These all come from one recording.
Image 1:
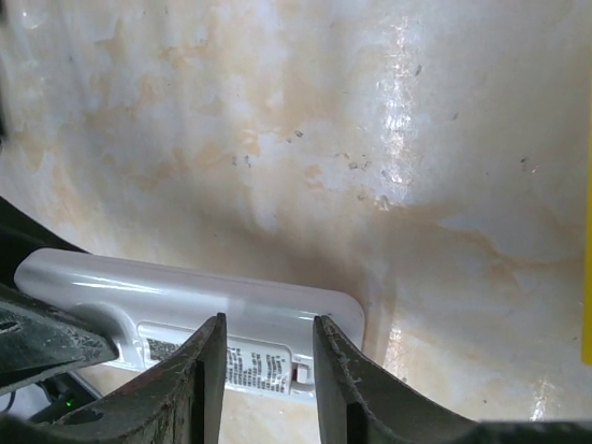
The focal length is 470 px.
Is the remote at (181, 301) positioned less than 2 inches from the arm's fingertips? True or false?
true

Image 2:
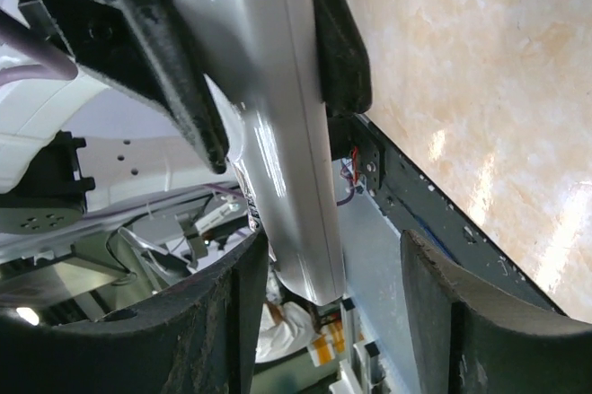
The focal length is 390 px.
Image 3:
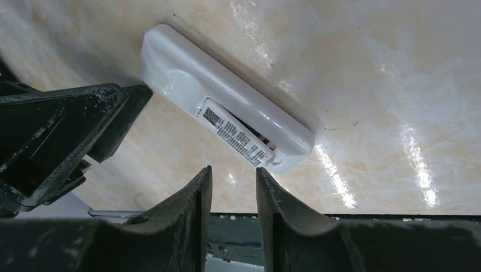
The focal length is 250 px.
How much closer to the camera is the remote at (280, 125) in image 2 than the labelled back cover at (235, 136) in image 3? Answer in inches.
3.4 inches

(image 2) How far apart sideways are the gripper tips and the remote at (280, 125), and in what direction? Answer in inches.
left by 0.4 inches

